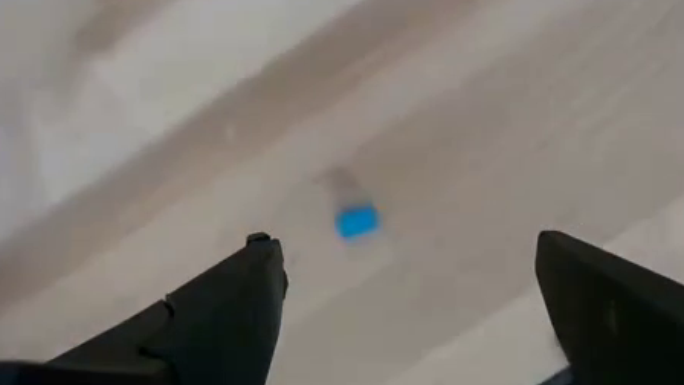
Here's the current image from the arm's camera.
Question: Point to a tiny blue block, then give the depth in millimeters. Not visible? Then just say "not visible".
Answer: <358, 222>, 205mm

